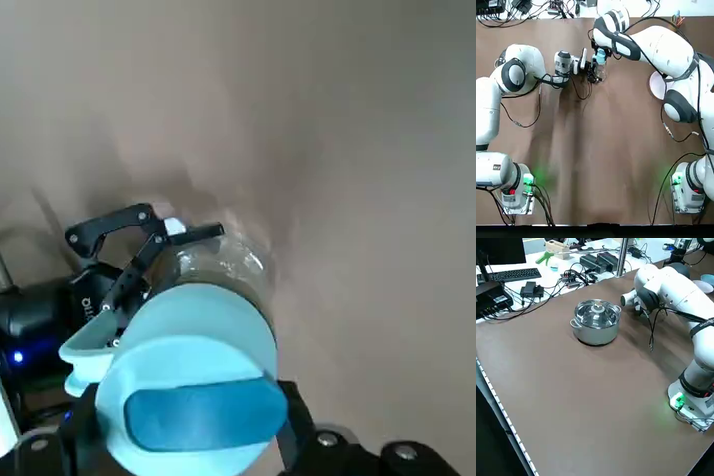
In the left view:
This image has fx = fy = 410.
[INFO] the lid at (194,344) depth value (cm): 12.2
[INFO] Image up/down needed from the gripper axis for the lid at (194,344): up
